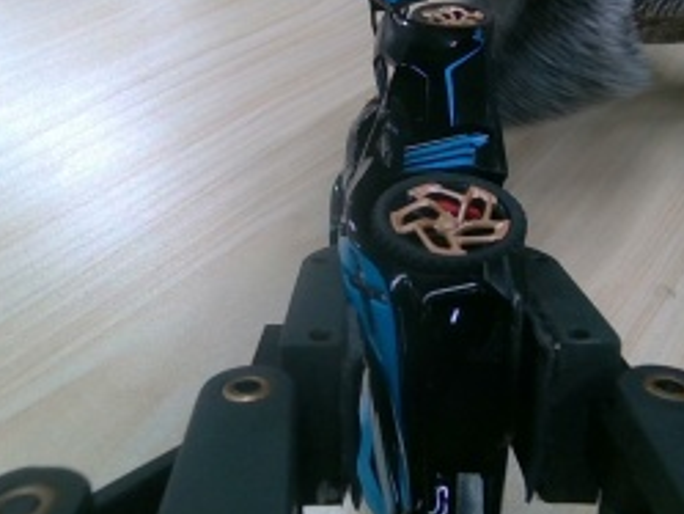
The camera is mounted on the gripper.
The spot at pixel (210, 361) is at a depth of 6 in.
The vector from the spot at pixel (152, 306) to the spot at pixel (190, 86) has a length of 5 in.
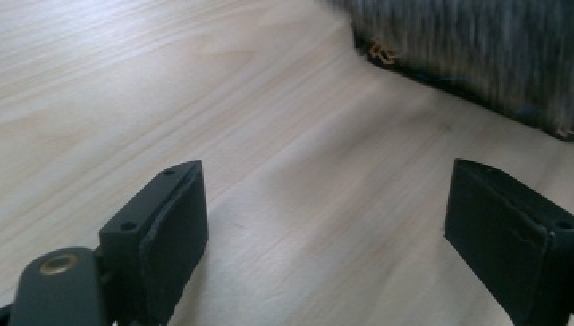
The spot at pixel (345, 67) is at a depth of 7 in.
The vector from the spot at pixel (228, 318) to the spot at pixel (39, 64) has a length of 5 in.
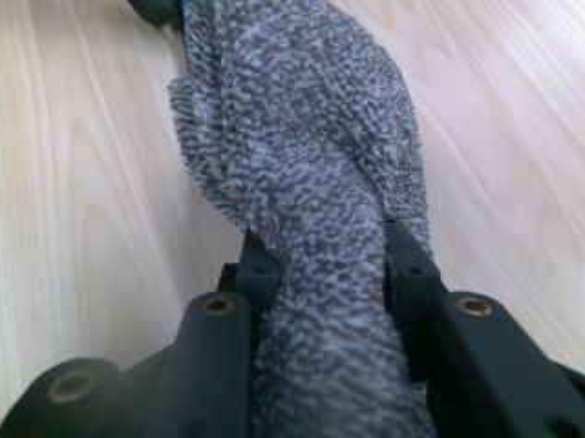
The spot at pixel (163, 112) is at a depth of 7 in.
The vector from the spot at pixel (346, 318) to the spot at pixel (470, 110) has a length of 6 in.
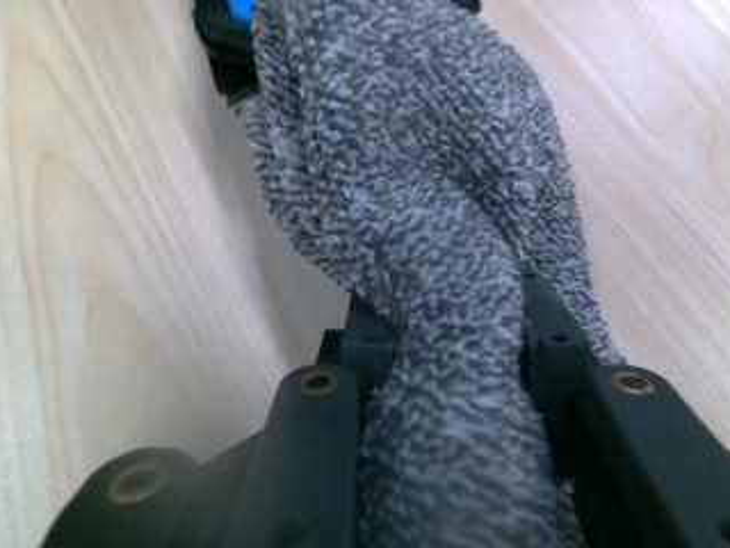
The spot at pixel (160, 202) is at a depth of 5 in.
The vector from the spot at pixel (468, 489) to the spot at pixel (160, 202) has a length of 4 in.
